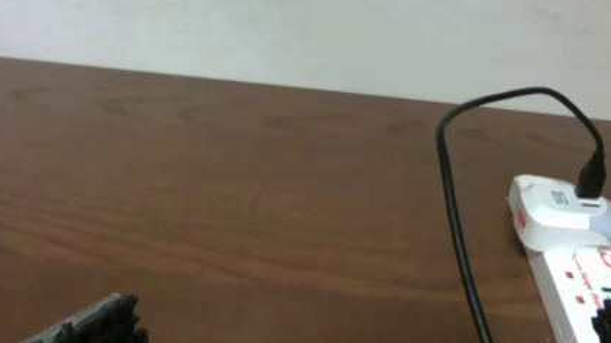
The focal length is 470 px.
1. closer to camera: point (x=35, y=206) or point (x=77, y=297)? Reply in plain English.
In the depth comparison of point (x=35, y=206) and point (x=77, y=297), the closer one is point (x=77, y=297).
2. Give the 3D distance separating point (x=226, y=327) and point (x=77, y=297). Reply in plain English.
The segment joining point (x=226, y=327) and point (x=77, y=297) has a length of 10.2cm.
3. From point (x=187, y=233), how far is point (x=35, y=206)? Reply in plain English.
Taking depth into account, point (x=187, y=233) and point (x=35, y=206) are 13.3cm apart.
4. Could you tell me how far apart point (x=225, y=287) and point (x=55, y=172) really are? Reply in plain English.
The distance from point (x=225, y=287) to point (x=55, y=172) is 22.2cm.
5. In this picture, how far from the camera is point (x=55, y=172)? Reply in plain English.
Point (x=55, y=172) sits 44.9cm from the camera.
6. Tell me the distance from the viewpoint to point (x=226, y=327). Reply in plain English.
Measured from the camera, point (x=226, y=327) is 30.0cm away.
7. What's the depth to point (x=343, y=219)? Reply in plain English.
Point (x=343, y=219) sits 39.1cm from the camera.
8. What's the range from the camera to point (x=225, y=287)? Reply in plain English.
The depth of point (x=225, y=287) is 32.9cm.
